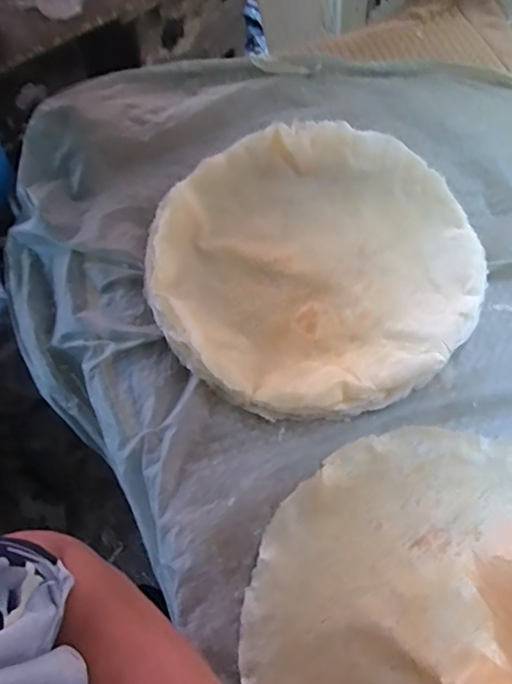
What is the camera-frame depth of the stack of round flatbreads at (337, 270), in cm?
55.5
